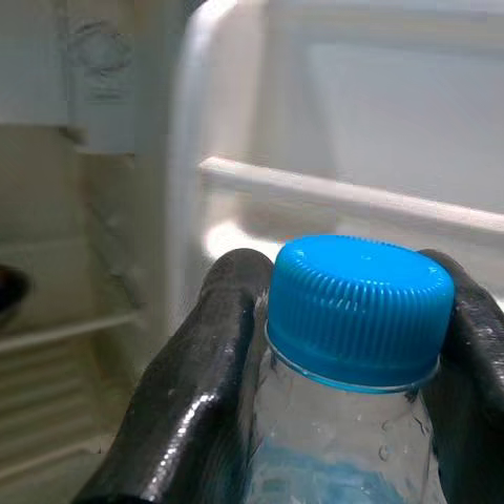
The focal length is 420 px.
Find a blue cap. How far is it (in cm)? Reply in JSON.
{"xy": [359, 310], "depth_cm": 5.9}
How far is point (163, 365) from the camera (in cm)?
6.0
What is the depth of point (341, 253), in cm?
6.9
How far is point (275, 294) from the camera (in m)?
0.068
